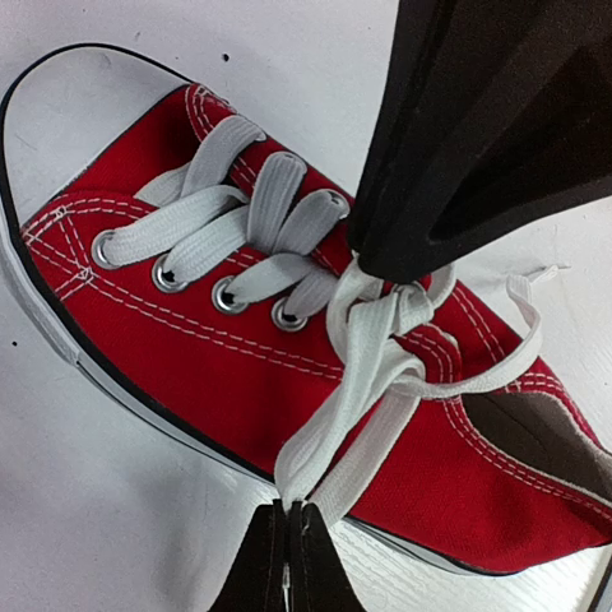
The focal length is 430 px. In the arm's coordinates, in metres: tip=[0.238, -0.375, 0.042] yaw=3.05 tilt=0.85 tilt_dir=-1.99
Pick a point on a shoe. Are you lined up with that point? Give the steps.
Shoe: pixel (179, 258)
Going straight down, the gripper lands at: (250, 499)
Error right in the picture ≈ -0.030 m
Error up in the picture ≈ 0.061 m
Picture right, in the arm's axes = (cos(yaw), sin(yaw)) = (cos(3.05), sin(3.05)) = (-0.996, 0.091)
Picture up, in the arm's axes = (-sin(yaw), cos(yaw)) = (-0.091, -0.996)
Move = error right * picture right + error up * picture up = -0.030 * (-0.996, 0.091) + 0.061 * (-0.091, -0.996) = (0.024, -0.063) m
New position = tip + move = (0.238, -0.375) + (0.024, -0.063) = (0.262, -0.438) m
Length of the move = sqrt(0.024^2 + (-0.063)^2) = 0.067 m
Lined up (within 0.02 m)? 0.067 >= 0.02, so no
